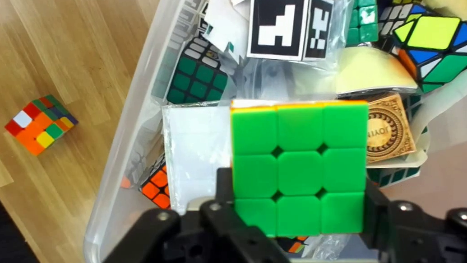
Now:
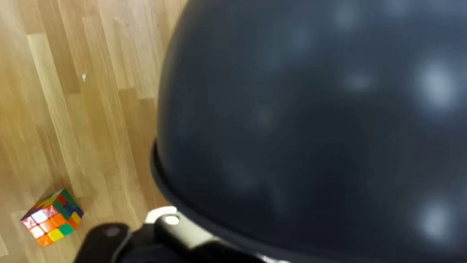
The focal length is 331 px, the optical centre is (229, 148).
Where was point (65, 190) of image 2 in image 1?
[51, 95]
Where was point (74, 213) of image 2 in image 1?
[64, 118]
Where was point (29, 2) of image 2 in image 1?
out of view
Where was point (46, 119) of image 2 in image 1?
[11, 13]
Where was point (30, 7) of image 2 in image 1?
out of view
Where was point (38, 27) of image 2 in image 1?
out of view
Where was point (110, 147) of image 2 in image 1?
[86, 35]
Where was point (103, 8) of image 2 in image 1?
out of view
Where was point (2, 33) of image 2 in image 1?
out of view
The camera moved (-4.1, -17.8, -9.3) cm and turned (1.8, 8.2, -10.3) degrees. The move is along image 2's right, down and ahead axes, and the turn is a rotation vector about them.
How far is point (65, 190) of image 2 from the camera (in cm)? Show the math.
Match in image 1: (51, 95)
Lens distortion: small
Corrected for the turn = (51, 95) rotated by (-1.8, -8.2, 10.3) degrees = (-1, 63)
Shift in y = 63 - 190 = -127 px
Pixels from centre = 63 - 148 = -85 px
Depth = (focal length * move down - pixels from centre * move ahead) / shift = (331 * (-17.8) - (-85) * (-9.3)) / (-127) = (-5891.8 - 790.5) / (-127) = -6682.3 / (-127) = 52.6 cm
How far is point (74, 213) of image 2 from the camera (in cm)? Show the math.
Match in image 1: (64, 118)
Lens distortion: small
Corrected for the turn = (64, 118) rotated by (-1.8, -8.2, 10.3) degrees = (9, 90)
Shift in y = 90 - 213 = -123 px
Pixels from centre = 90 - 148 = -58 px
Depth = (focal length * move down - pixels from centre * move ahead) / shift = (331 * (-17.8) - (-58) * (-9.3)) / (-123) = (-5891.8 - 539.4) / (-123) = -6431.2 / (-123) = 52.3 cm
